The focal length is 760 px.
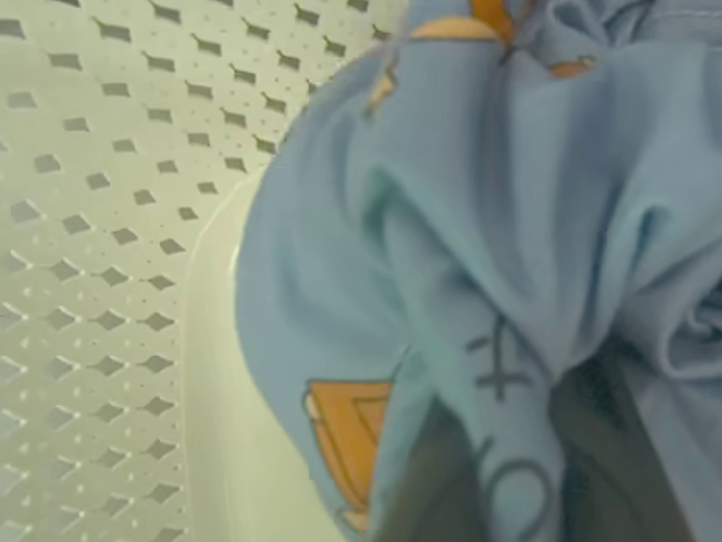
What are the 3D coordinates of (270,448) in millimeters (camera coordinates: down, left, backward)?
(48, 23, -227)

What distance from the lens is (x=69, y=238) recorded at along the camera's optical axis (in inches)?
7.60

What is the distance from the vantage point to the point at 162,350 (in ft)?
0.745

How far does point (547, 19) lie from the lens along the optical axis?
0.112 metres

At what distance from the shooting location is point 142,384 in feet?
0.733

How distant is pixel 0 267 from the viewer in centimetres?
18.4

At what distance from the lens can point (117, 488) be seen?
216 mm

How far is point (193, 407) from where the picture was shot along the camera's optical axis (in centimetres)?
23.1

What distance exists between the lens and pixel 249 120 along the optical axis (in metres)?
0.185

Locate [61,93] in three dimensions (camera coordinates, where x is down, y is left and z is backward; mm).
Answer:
(-35, 57, -162)

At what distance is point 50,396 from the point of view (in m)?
0.202

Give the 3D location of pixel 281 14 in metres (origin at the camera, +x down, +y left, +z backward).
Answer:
(-0.049, 0.015, -0.149)
